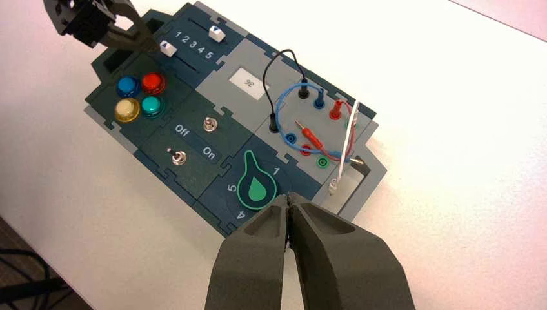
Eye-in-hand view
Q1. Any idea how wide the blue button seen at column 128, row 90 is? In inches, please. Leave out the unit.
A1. 1.1

